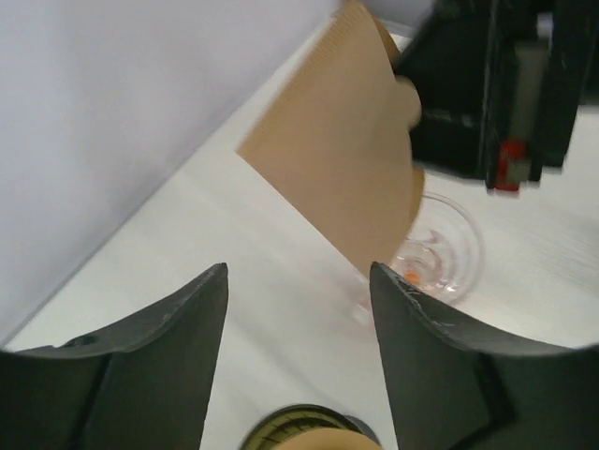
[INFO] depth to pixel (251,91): 74.0 cm
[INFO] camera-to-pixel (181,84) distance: 62.6 cm
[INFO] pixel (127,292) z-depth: 58.7 cm
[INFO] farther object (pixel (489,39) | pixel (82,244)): pixel (82,244)
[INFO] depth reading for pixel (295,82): 18.3 cm
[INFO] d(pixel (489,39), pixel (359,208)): 9.8 cm
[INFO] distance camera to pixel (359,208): 19.5 cm
